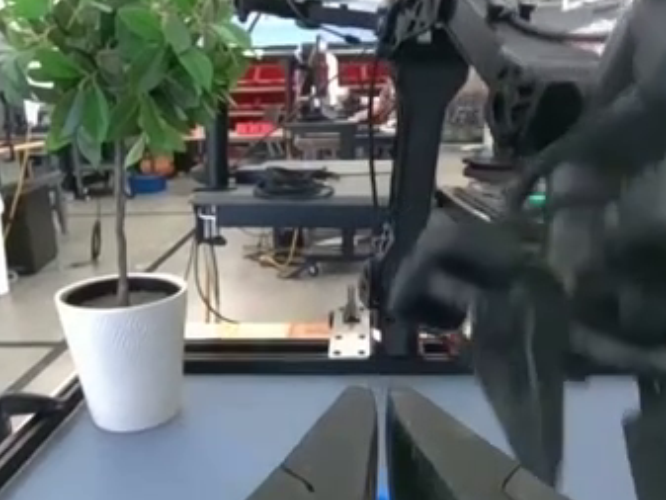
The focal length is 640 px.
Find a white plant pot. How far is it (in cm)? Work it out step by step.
Location: (125, 342)
Edges: (73, 356), (183, 350)
Span in the image = √((183 - 73)² + (356 - 350)²) = 110 px
Actual span ≈ 10.7 cm
Distance = focal length × actual span / span in the image = 640 × 10.7 / 110 = 62.3 cm
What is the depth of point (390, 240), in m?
0.71
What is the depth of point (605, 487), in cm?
54.6
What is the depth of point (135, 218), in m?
5.17
